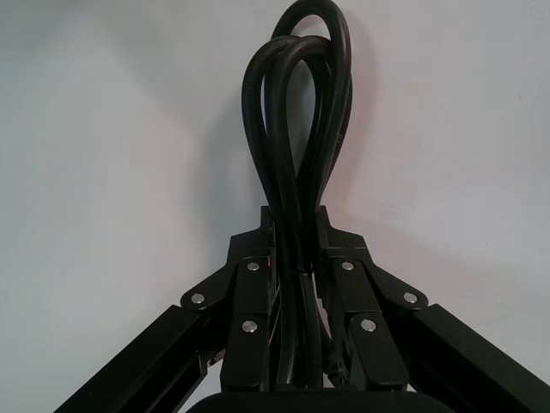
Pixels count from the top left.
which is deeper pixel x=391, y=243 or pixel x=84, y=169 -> pixel x=84, y=169
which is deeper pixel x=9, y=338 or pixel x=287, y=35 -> pixel x=9, y=338
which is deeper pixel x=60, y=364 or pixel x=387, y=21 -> pixel x=60, y=364
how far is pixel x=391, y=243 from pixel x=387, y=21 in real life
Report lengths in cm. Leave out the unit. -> 9.0
